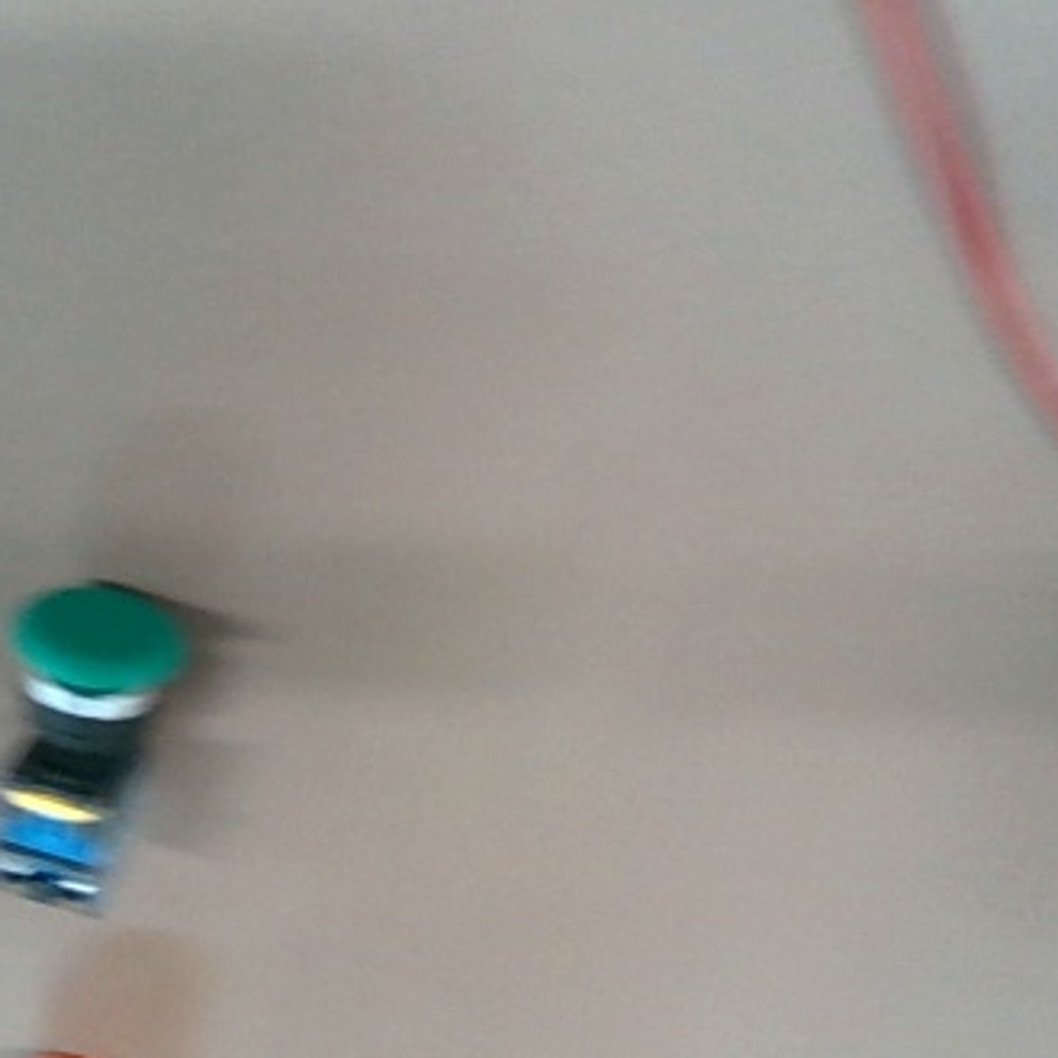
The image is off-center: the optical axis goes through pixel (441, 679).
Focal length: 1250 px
- What is the 3D position of the green-capped button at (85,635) relative to the camera, given as x, y, z in inches with axes x right, y down, z forward?
= [-3.3, -0.4, 11.4]
